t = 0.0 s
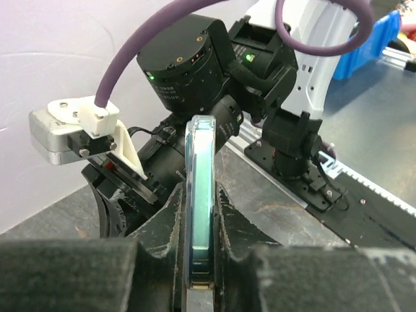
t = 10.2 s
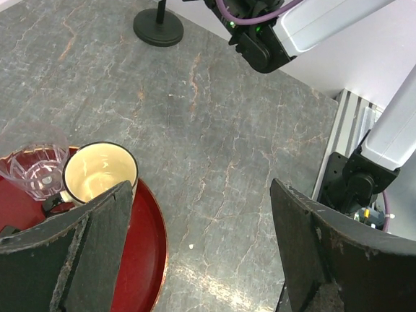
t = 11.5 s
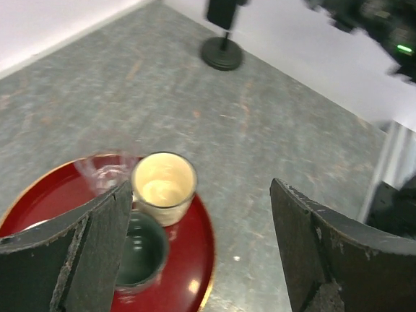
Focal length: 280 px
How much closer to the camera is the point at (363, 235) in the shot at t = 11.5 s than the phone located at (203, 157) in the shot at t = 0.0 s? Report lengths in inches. 1.4 inches
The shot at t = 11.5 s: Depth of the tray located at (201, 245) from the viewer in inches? 17.2 inches
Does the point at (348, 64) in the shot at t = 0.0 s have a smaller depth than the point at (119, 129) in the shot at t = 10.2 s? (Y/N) N
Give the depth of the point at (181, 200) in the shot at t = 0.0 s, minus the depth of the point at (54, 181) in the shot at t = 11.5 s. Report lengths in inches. -12.8 inches
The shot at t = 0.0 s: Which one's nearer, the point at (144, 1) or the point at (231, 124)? The point at (231, 124)
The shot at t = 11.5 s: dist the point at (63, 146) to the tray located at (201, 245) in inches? 11.5 inches
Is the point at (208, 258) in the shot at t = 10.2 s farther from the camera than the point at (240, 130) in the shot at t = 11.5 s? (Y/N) N
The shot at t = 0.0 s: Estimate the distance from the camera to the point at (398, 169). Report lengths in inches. 20.5 inches
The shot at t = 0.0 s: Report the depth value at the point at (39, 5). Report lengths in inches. 16.7 inches
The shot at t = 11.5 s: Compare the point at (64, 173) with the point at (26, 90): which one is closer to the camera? The point at (64, 173)
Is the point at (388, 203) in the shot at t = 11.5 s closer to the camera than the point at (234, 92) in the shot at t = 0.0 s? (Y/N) N
